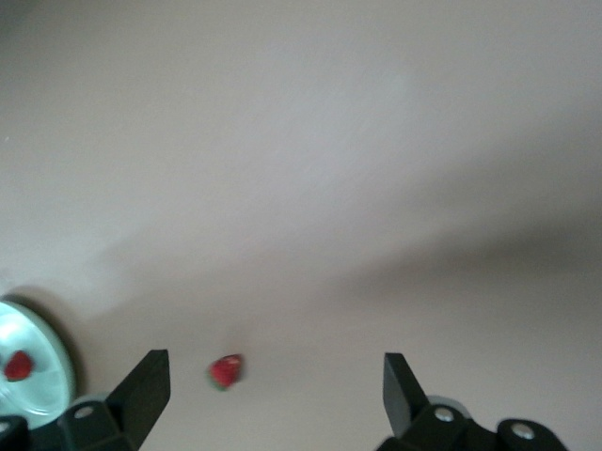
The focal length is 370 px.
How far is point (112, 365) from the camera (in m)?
0.441
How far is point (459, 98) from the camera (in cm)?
26.7
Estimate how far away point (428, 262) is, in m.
0.299
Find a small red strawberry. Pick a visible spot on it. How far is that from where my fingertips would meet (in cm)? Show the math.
Where the fingertips would meet: at (279, 359), depth ≈ 16.4 cm
Small red strawberry: at (224, 370), depth ≈ 36.0 cm
Forward = object depth - fingertip depth = 36.0 - 16.4 = 19.6 cm
Right of the fingertips ≈ -6.8 cm
Down from the fingertips ≈ 8.3 cm
Straight-line distance = √(forward² + right² + down²) = √(19.6² + (-6.8)² + 8.3²) = 22.3 cm
